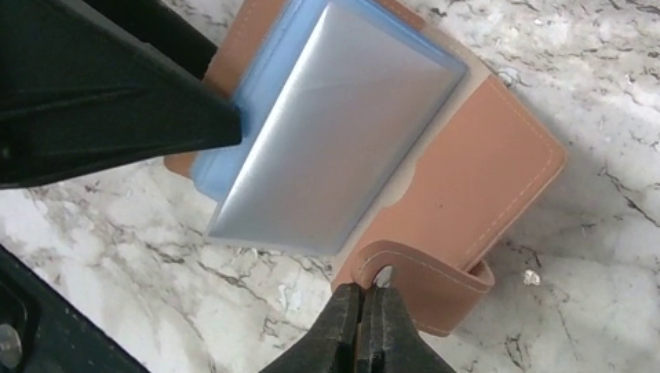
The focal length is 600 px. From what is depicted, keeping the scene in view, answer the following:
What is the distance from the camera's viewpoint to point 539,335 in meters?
0.210

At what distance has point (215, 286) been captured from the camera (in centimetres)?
30.6

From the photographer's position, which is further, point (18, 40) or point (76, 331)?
point (76, 331)

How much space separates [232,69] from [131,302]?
19.0 centimetres

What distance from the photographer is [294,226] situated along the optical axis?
20.1 centimetres

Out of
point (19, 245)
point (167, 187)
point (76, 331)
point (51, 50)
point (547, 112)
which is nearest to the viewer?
point (51, 50)

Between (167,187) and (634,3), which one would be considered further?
(167,187)

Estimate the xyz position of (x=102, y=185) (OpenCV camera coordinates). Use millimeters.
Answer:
(-128, 0, 356)

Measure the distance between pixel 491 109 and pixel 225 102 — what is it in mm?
89

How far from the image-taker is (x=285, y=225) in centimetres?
20.1

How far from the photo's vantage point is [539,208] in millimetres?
209

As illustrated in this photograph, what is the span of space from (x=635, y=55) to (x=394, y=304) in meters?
0.128

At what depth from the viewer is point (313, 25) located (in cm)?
18.1

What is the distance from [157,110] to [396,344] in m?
0.132

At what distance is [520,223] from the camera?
0.213 m

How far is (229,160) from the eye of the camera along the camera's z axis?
0.204m

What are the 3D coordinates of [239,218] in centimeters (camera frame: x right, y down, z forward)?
(-2.9, 1.1, 19.7)

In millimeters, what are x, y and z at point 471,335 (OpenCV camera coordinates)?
(55, 58, 225)

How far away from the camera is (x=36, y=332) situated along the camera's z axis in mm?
403

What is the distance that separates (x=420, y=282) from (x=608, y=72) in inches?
4.00

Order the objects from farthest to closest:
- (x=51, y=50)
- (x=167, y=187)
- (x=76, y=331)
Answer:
(x=76, y=331)
(x=167, y=187)
(x=51, y=50)

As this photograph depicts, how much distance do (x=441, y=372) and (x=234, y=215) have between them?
0.394ft

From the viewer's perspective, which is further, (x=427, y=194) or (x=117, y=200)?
(x=117, y=200)
